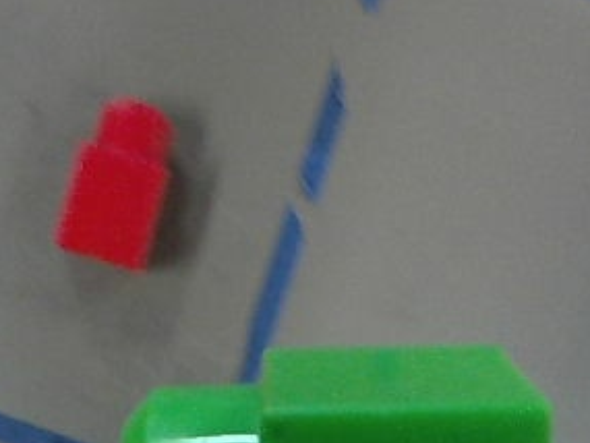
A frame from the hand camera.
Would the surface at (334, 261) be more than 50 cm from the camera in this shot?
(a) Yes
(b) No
(b) No
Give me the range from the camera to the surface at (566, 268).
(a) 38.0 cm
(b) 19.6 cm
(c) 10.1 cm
(a) 38.0 cm
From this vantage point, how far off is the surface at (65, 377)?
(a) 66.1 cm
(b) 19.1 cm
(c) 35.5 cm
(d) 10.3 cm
(c) 35.5 cm
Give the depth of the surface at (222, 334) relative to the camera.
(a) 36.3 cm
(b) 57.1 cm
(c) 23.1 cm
(a) 36.3 cm
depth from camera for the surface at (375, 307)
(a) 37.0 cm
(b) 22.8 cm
(a) 37.0 cm
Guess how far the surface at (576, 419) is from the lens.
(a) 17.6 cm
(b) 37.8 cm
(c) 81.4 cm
(b) 37.8 cm
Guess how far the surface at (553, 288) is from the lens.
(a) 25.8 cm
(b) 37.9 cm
(b) 37.9 cm
